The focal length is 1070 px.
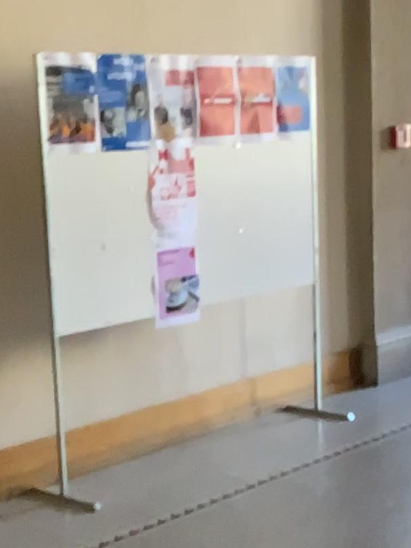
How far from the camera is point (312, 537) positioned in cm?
408

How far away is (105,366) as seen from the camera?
4.92 metres

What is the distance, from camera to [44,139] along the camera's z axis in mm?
4486

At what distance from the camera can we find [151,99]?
488 cm

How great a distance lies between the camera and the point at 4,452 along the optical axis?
470 cm

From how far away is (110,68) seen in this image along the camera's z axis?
4.72m

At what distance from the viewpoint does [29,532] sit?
4.20m

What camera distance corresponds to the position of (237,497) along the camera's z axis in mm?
4533

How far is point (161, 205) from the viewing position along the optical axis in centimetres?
492
